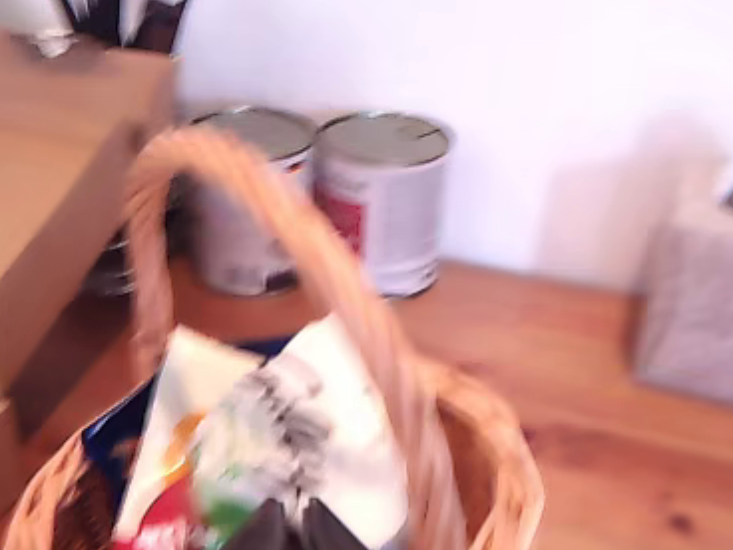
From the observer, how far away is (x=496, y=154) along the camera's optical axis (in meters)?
0.718

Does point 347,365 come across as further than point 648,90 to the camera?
No

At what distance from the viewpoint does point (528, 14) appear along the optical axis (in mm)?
662

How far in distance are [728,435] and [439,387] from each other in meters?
0.274

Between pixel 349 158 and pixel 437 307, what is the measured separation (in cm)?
13.8

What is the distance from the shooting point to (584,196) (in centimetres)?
71.4

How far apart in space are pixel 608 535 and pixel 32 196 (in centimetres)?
39.9

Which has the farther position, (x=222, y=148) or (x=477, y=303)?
(x=477, y=303)

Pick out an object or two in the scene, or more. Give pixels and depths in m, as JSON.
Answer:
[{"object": "basket", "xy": [504, 493], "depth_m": 0.346}, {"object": "bags", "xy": [247, 433], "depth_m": 0.305}]

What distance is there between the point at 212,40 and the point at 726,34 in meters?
0.376

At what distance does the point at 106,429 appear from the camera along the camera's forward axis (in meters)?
0.357

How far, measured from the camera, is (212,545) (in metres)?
0.307

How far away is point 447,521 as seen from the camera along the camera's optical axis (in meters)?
0.273

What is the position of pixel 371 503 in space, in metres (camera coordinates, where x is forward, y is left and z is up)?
(0.279, -0.002, -0.071)

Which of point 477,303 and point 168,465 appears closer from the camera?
point 168,465

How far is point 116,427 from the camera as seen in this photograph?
359 mm

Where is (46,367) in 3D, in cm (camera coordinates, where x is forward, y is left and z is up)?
(60.0, 21.9, -6.3)

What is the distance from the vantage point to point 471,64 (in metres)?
0.690
